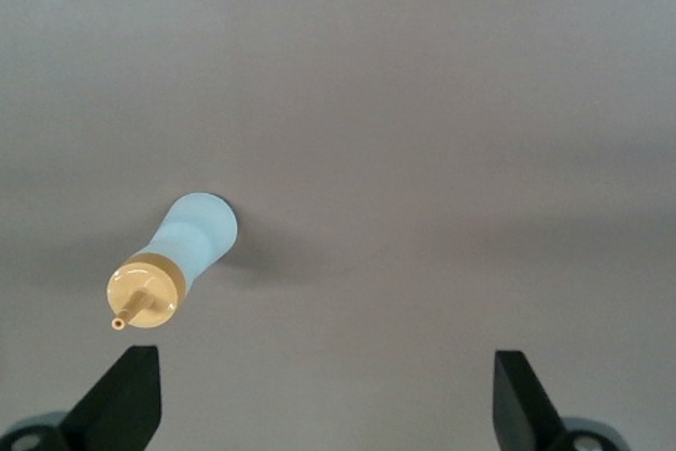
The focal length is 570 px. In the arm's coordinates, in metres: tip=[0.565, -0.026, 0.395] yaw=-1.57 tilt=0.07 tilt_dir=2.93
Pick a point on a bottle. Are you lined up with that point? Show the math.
Bottle: pixel (196, 233)
Spot straight below the gripper: (359, 141)
Offset right in the image ≈ -0.138 m
Offset up in the image ≈ -0.065 m
Image right, in the arm's axes = (cos(yaw), sin(yaw)) = (cos(-1.57), sin(-1.57)) = (0.001, -1.000)
Image up, in the arm's axes = (-sin(yaw), cos(yaw)) = (1.000, 0.001)
Move = offset right × image right + offset up × image up = -0.138 × (0.001, -1.000) + (-0.065) × (1.000, 0.001) = (-0.065, 0.138) m
Goal = tip + move = (0.565, -0.026) + (-0.065, 0.138) = (0.500, 0.112) m
Distance to move = √((-0.065)² + 0.138²) = 0.153 m
Lined up (within 0.02 m)? 0.153 ≥ 0.02, so no
